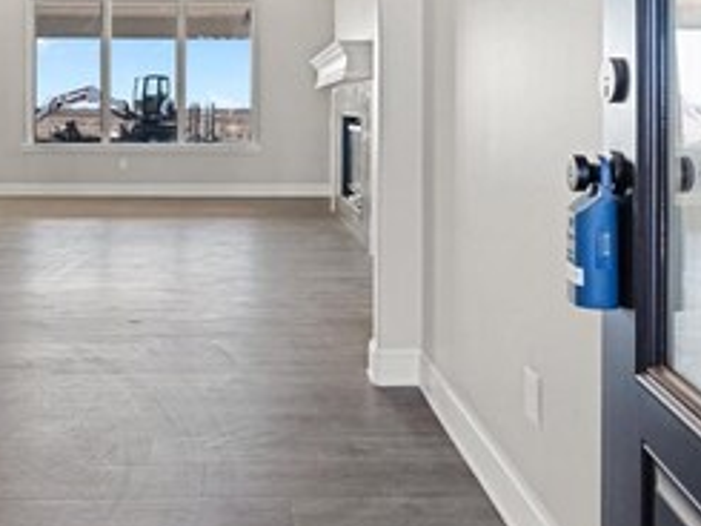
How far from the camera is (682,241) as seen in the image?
3.55 feet

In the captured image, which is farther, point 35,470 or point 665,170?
point 35,470

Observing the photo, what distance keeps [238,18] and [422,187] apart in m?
7.66

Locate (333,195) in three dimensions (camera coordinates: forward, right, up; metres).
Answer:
(9.44, -0.20, 0.71)

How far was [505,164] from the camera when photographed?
235 cm

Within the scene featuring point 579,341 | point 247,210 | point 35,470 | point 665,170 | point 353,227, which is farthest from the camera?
point 247,210

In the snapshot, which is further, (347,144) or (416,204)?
(347,144)

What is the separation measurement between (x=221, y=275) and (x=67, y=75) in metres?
5.98

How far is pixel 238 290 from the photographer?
16.8 feet

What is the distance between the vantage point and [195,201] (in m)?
10.1

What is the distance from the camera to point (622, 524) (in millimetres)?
1211

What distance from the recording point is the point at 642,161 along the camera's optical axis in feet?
3.62

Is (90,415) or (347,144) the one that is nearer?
(90,415)

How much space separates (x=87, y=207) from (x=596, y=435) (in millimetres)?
8235

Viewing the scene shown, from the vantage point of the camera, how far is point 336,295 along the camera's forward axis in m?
5.07

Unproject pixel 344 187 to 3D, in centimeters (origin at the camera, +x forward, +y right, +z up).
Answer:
(877, -8, 74)

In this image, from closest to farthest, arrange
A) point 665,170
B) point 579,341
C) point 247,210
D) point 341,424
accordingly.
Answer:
point 665,170 → point 579,341 → point 341,424 → point 247,210

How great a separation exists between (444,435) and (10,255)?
4156mm

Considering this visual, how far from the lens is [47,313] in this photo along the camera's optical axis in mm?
4467

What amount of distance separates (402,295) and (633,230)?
2.39 meters

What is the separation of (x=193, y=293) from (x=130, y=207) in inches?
185

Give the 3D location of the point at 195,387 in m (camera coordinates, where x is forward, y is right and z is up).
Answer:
(3.36, -0.57, -0.44)

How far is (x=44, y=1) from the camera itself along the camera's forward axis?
1011cm
